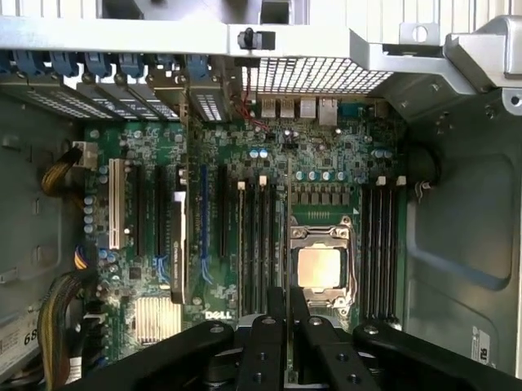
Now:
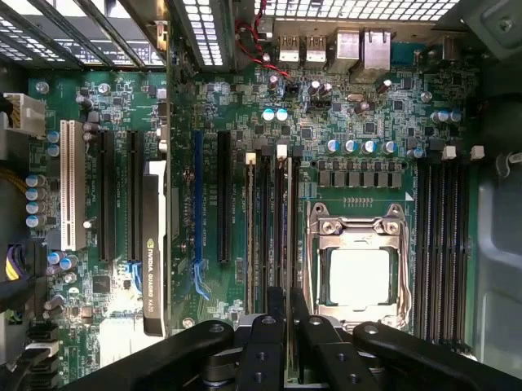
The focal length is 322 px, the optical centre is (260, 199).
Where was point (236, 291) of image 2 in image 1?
[231, 278]
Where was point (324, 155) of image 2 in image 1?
[294, 182]
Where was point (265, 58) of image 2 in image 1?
[251, 114]
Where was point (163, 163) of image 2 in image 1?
[184, 193]
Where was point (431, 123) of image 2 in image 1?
[371, 158]
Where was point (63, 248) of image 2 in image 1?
[110, 248]
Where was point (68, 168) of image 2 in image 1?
[114, 192]
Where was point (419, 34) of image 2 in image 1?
[358, 99]
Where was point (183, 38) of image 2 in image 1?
[195, 109]
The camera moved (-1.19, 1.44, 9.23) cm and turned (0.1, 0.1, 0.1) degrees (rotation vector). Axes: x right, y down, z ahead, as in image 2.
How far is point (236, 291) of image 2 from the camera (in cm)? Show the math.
Same point in image 1: (231, 278)
Lens distortion: small
With the camera's turn undone = (231, 278) rotated by (-0.1, -0.1, -0.1) degrees = (231, 279)
Disparity in y = 279 - 291 = -12 px
Pixels from centre = 279 - 199 = 80 px
Depth = (focal length * move down - pixels from centre * move ahead) / disparity = (322 * 1.44 - 80 * 9.23) / (-12) = (463.68 - 738.4) / (-12) = -274.72 / (-12) = 22.9 cm
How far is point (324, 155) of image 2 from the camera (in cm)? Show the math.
Same point in image 1: (294, 182)
Lens distortion: small
With the camera's turn undone = (294, 182) rotated by (-0.1, -0.1, -0.1) degrees = (293, 183)
Disparity in x = 293 - 324 = -31 px
Pixels from centre = 293 - 260 = 33 px
Depth = (focal length * move right - pixels from centre * move ahead) / disparity = (322 * (-1.19) - 33 * 9.23) / (-31) = (-383.18 - 304.59) / (-31) = -687.77 / (-31) = 22.2 cm
